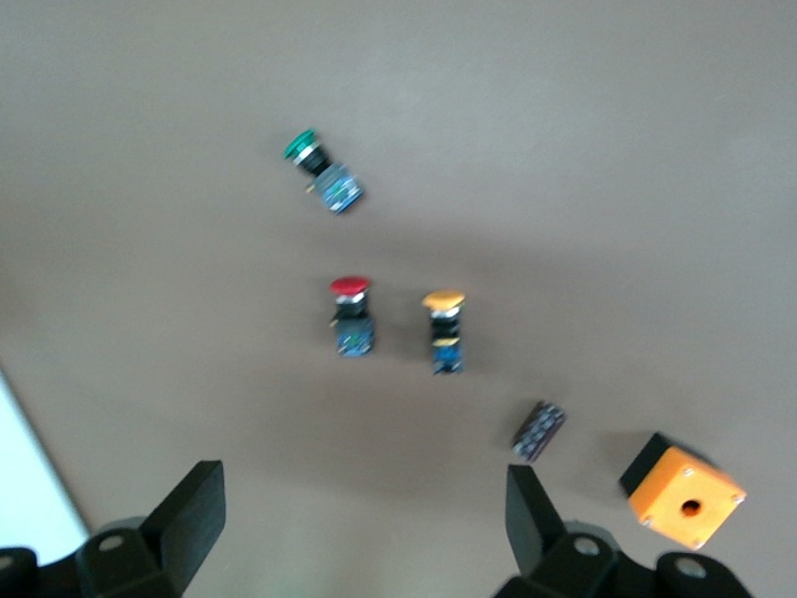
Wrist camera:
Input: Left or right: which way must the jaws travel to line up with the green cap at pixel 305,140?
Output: left
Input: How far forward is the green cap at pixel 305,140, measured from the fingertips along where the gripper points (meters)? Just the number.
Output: 0.297
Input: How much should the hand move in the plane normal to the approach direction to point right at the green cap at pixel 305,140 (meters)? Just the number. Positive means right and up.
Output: (-0.074, 0.173)
